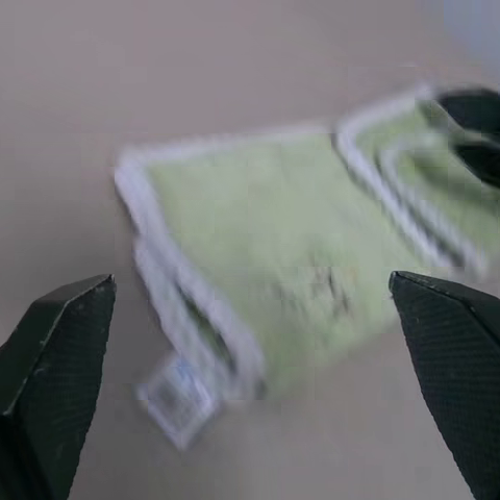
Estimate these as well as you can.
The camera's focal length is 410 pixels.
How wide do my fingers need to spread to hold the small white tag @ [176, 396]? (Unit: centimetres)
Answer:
2.6
